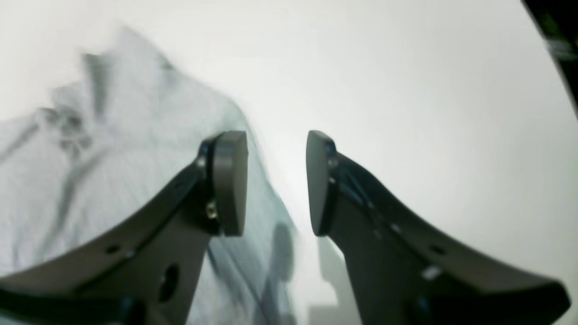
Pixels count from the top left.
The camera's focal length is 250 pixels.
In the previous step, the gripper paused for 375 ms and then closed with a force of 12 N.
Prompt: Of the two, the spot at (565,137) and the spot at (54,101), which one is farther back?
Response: The spot at (54,101)

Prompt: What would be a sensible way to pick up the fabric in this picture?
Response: Pinch a raised fold gently.

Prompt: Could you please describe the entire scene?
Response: A crumpled, greyish-blue piece of fabric lies on a plain white surface, mostly towards the left and the bottom of the view. Two black gripper fingers reach in from the bottom with a gap between them. A dark, blurred area is visible in the upper right corner.

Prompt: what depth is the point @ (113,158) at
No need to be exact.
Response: 29 centimetres

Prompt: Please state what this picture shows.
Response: The picture shows the two black fingers of an open gripper above a crumpled, greyish-blue piece of fabric on a white surface.

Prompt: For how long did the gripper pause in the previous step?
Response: 375 ms

